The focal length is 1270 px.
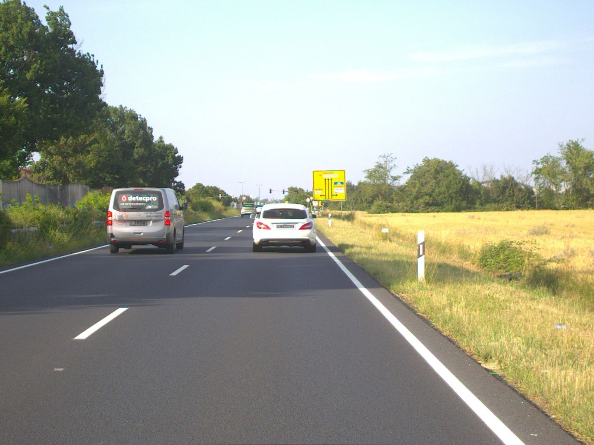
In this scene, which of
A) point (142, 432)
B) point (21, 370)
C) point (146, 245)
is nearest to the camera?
point (142, 432)

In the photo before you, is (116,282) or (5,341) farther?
(116,282)

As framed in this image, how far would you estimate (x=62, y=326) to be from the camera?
15499 mm

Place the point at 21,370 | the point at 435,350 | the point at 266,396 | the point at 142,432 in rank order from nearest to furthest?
1. the point at 142,432
2. the point at 266,396
3. the point at 21,370
4. the point at 435,350

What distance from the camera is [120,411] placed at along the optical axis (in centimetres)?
922

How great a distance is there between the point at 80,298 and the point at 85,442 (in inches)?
461

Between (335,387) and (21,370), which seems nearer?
(335,387)

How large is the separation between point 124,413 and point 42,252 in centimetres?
2379

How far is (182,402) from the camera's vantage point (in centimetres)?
966

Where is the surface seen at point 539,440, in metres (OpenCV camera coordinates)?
(1.57, 1.40, 8.25)

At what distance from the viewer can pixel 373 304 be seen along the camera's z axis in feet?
62.3

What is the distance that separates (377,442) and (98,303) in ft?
36.8

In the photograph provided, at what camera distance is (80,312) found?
1739 centimetres

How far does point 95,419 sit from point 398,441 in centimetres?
224

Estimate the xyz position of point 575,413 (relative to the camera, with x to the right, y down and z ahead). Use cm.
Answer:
(195, 133, 894)

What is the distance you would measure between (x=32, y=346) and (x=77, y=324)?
214 centimetres

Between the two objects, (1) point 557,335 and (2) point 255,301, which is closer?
(1) point 557,335

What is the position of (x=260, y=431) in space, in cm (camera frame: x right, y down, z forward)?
(-24, 139, 852)

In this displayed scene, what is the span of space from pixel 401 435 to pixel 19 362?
476 cm

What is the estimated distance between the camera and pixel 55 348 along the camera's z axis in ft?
42.8

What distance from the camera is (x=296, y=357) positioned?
12401 mm

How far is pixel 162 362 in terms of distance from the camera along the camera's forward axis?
12138mm

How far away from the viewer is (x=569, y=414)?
892 centimetres
